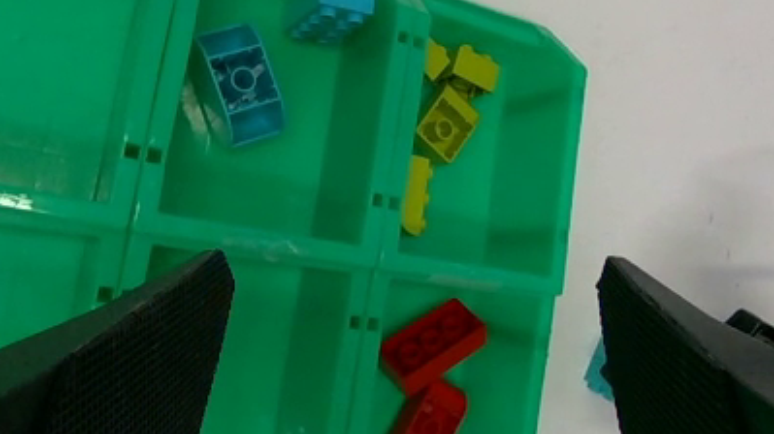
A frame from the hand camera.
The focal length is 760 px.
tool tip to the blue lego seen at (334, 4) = 27.9 cm
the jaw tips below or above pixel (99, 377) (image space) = above
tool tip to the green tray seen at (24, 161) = 31.4 cm
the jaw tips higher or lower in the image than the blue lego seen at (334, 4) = lower
